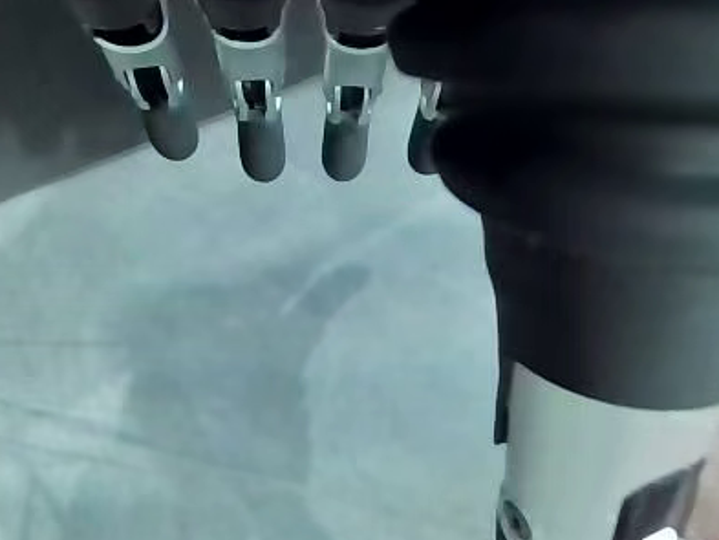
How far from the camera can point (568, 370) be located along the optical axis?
0.230ft

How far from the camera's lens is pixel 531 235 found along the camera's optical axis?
2.41 inches

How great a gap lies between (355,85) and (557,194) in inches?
3.64

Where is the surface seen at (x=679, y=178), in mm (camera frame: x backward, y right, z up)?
(-54, 32, 9)

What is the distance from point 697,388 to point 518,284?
0.025 metres

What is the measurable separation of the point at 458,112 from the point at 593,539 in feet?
0.241

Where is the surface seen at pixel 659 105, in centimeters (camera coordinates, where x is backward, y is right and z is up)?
(-5.3, 2.9, 1.6)

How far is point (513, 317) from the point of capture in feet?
0.243

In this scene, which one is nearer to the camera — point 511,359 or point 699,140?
point 699,140

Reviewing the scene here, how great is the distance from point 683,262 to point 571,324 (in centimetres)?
1.5

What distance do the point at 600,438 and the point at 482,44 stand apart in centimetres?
5.4

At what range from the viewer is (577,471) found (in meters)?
0.082

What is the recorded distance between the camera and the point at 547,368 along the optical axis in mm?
73

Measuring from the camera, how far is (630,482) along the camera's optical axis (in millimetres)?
80

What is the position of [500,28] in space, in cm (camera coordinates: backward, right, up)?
(-5.5, 1.4, 2.5)

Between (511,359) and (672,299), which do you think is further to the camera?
(511,359)

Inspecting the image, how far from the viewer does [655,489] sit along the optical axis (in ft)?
0.266

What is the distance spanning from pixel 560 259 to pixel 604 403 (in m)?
0.022

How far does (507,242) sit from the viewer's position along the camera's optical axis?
0.067 metres

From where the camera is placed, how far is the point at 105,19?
0.403 ft
